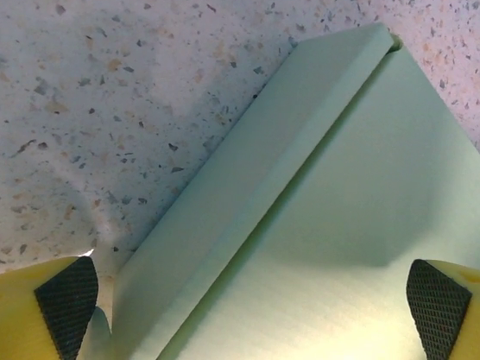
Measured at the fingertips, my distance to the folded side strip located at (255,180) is 3.1 cm.
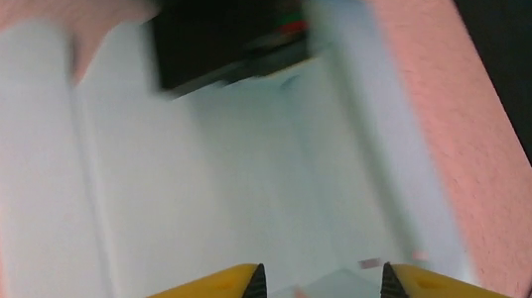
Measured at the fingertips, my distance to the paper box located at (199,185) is 15.9 cm.
